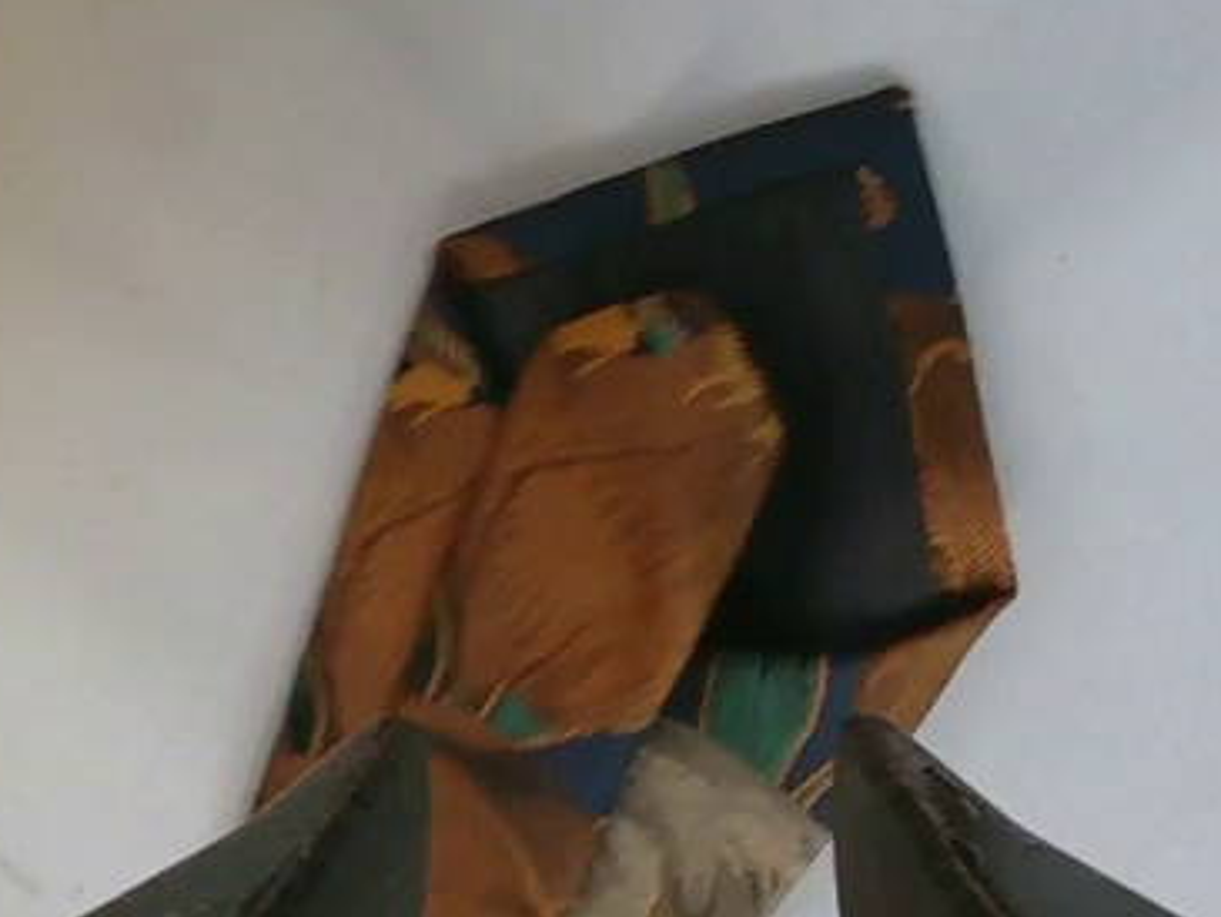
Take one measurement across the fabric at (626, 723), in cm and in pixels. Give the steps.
Real size: about 7.6 cm
Endpoints: (349, 511), (809, 863)
Size in pixels = sqrt((809 - 349)^2 + (863 - 511)^2) = 579 px
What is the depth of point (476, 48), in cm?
16.6
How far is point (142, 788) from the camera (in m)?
0.226
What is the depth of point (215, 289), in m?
0.187
